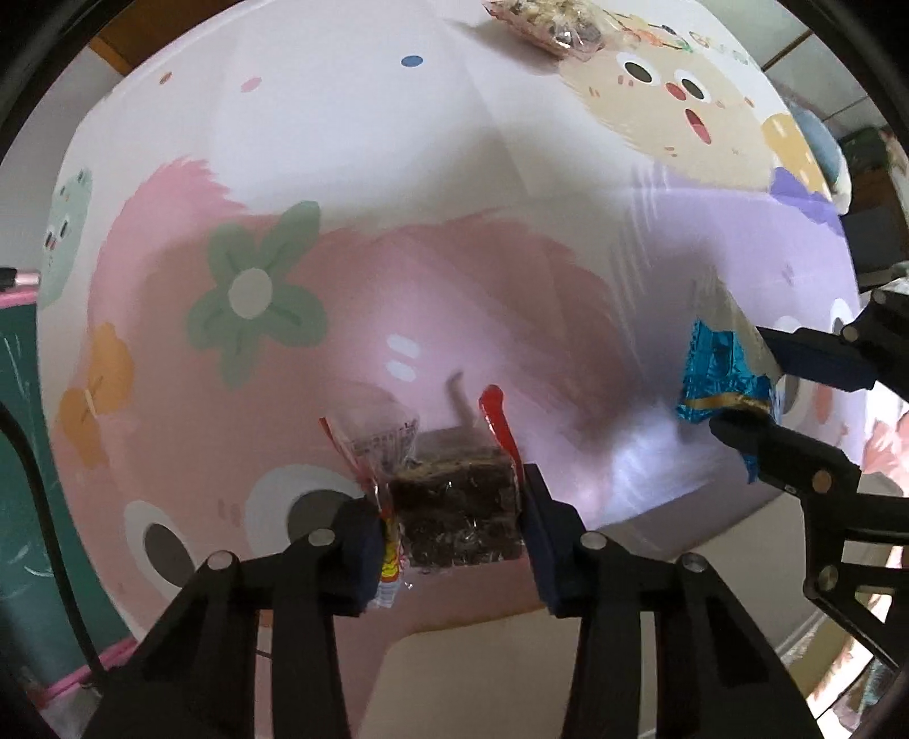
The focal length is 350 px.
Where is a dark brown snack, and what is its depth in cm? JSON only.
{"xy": [455, 506], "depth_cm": 10.5}
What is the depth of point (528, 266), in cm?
12.3
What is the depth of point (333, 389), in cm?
12.4
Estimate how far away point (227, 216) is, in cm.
11.7
